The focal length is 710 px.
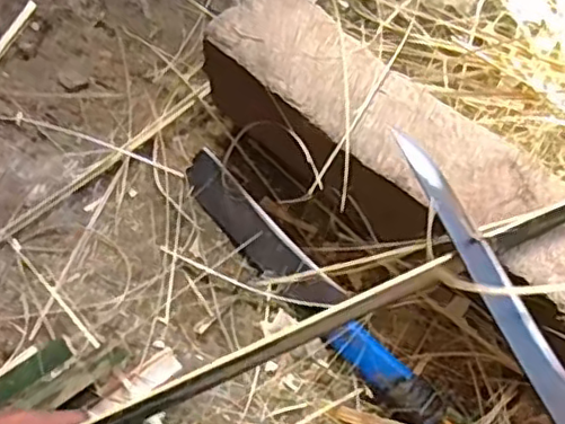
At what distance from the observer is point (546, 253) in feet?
1.908

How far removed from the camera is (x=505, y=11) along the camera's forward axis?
819 mm

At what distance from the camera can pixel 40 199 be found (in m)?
0.743

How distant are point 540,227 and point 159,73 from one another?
1.552 ft

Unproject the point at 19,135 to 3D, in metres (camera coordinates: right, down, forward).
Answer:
(-0.284, -0.082, 0.780)

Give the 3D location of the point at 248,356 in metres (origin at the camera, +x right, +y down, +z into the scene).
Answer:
(-0.025, 0.108, 0.531)

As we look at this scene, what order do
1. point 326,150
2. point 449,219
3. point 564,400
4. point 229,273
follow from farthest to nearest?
1. point 229,273
2. point 326,150
3. point 449,219
4. point 564,400

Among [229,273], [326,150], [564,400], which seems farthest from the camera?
[229,273]

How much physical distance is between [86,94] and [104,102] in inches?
0.91

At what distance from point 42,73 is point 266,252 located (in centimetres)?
34.4

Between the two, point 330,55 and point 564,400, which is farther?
point 330,55

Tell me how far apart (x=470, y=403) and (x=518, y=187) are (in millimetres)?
210

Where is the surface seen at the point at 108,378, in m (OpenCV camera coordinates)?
(-0.164, 0.158, 0.680)

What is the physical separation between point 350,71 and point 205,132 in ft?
0.691

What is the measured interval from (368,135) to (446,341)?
216mm

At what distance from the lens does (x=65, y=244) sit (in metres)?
0.737

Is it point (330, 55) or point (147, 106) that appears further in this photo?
point (147, 106)

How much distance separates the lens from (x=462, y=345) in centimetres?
67.7

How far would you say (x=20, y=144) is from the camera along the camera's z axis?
2.548ft

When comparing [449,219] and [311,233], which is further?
[311,233]

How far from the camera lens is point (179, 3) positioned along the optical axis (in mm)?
878

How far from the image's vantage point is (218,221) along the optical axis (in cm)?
75.3

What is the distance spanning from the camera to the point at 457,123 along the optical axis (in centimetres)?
64.9
